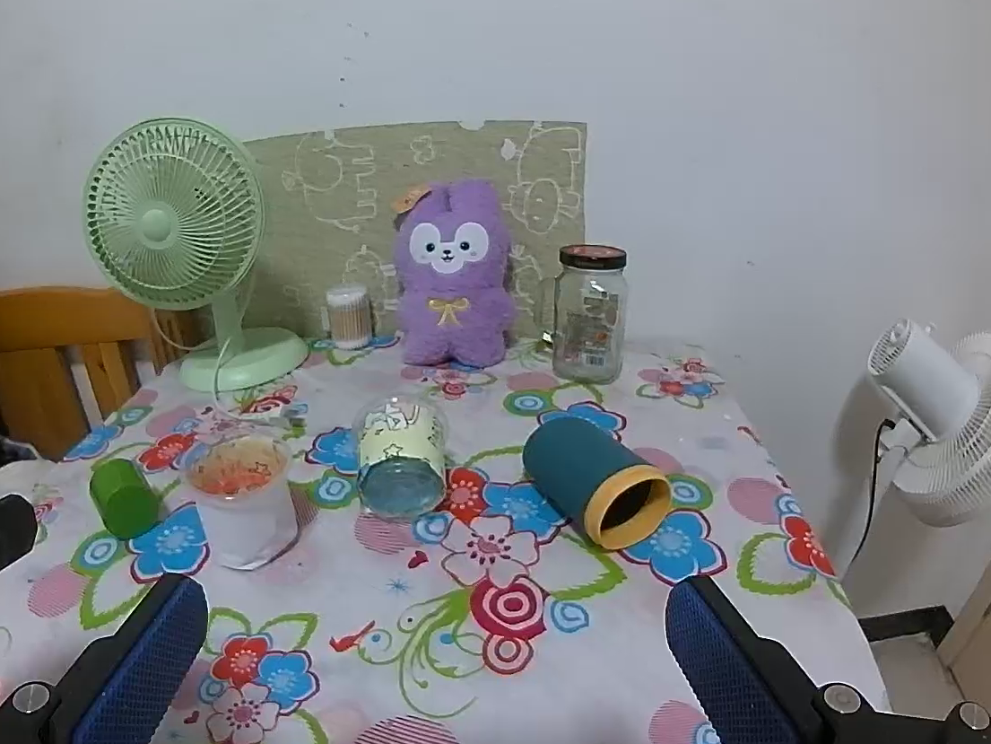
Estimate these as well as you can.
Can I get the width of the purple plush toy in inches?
4.8 inches.
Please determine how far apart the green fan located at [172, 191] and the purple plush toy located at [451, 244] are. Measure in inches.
12.3 inches.
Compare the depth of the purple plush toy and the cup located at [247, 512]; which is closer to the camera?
The cup.
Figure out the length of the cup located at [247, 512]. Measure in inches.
3.5 inches.
